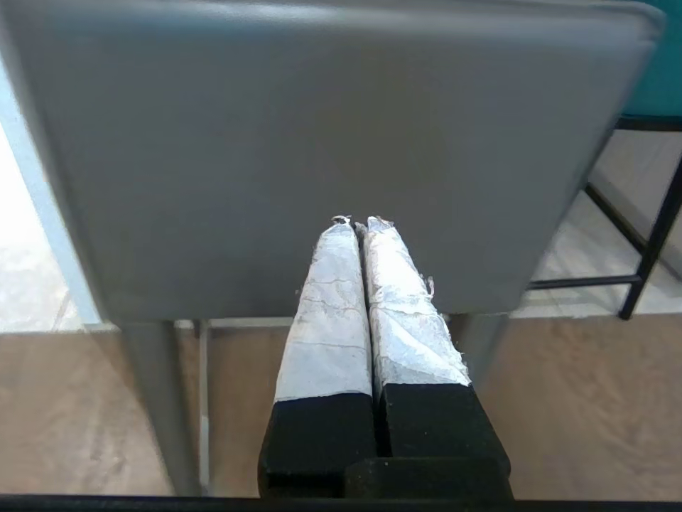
(1) What's nearer the camera in this picture, pixel (212, 21) or pixel (142, 237)?
Solution: Pixel (212, 21).
(2) Where along the depth axis is pixel (160, 345), counting from the camera?
Solution: 421 mm.
(3) Which has the lower depth value, pixel (213, 292) or pixel (310, 85)?
Solution: Pixel (310, 85).
(4) Pixel (142, 237) to pixel (212, 21), how far?
Solution: 161 mm.
(5) dist pixel (342, 139) to pixel (560, 124)?
Solution: 144 mm.
